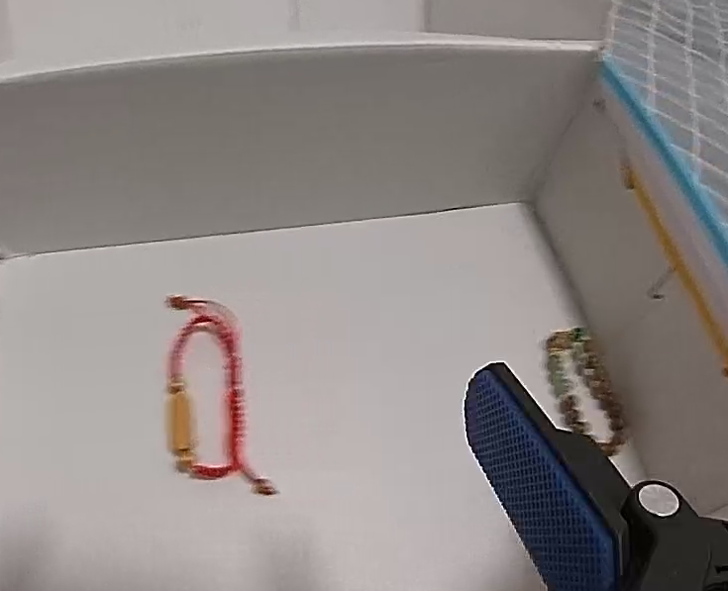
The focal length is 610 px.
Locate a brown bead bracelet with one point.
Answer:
(584,388)

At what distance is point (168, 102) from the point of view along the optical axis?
240mm

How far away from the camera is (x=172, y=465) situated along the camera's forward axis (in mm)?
257

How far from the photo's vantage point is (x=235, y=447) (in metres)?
0.266

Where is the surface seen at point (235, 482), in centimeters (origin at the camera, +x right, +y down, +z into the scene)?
(-5.4, 8.4, 26.0)

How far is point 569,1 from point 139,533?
35.1 centimetres

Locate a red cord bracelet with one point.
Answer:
(213,393)

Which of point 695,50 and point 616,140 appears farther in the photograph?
point 695,50

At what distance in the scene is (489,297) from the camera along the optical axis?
339 millimetres

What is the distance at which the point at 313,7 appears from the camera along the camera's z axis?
0.445 meters

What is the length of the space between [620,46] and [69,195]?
54.7 cm

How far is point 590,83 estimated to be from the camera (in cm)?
30.3

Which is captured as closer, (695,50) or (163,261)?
(163,261)

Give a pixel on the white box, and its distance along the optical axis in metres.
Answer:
(223, 165), 0.283 metres

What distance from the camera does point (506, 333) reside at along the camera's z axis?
0.329m

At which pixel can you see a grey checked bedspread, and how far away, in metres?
(718, 7), 0.695 metres

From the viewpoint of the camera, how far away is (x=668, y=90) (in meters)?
0.524

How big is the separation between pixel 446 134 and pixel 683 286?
14.5 cm

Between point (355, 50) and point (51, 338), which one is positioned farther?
point (51, 338)

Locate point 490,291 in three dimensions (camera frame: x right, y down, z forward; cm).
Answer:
(7.2, -0.1, 34.2)

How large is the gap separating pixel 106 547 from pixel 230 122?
0.198 m
